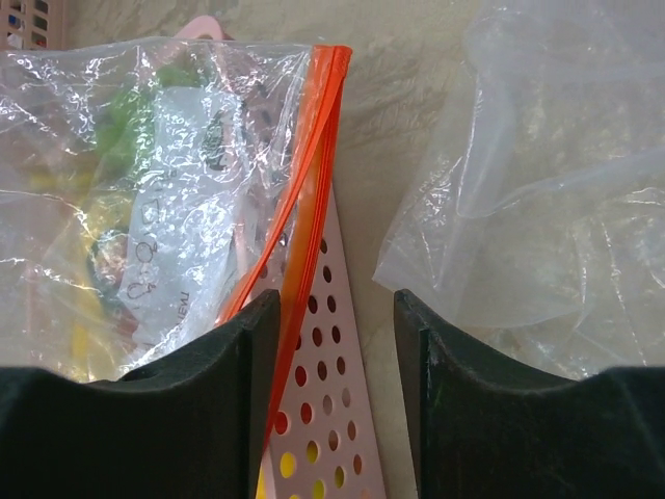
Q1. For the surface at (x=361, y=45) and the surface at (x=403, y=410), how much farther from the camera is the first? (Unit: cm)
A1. ~3.2 centimetres

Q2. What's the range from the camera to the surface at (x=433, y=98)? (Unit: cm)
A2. ~20.3 centimetres

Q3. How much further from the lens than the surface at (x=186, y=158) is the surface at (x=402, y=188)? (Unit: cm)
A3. ~3.5 centimetres

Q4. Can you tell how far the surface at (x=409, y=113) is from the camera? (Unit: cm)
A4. ~21.0 centimetres

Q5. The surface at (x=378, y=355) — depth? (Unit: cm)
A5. ~20.9 centimetres

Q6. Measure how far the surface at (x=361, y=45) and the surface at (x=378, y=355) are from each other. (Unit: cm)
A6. ~17.2 centimetres

